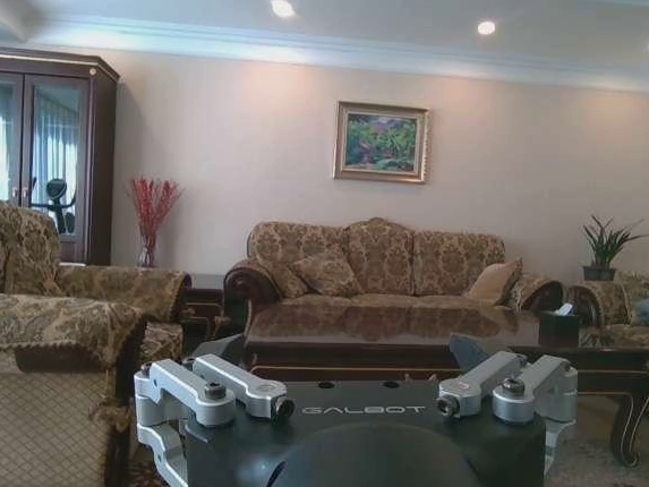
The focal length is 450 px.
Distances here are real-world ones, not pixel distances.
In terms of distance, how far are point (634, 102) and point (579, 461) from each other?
358.1 cm

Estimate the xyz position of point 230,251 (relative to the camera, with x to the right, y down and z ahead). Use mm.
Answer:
(-787, 71, 3753)

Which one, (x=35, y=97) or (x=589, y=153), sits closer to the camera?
(x=35, y=97)

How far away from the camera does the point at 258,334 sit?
1.773 meters

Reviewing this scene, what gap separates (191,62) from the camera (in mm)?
3673

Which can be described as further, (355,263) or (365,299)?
(355,263)

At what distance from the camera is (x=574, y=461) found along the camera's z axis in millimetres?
1901

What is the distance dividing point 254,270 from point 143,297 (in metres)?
0.819

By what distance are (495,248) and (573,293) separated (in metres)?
0.815

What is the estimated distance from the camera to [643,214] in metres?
4.094

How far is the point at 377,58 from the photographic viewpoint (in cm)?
381.8

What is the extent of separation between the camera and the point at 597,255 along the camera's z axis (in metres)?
3.831

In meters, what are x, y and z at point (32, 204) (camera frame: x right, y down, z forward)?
(-2.082, -0.279, 3.161)

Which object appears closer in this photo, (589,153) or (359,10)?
(359,10)

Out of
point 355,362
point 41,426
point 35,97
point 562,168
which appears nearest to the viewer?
point 41,426

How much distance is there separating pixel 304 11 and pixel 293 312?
2.333 meters

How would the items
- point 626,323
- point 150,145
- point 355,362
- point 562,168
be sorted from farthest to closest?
point 562,168 → point 150,145 → point 626,323 → point 355,362

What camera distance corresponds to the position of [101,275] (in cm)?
227.0

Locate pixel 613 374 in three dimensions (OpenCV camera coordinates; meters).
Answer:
(1.200, 0.544, 1.838)

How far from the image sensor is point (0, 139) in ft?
10.458

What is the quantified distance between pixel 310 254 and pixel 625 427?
7.283 feet

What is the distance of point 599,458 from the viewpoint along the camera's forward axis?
1.933m

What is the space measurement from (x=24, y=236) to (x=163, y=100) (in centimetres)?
204.6
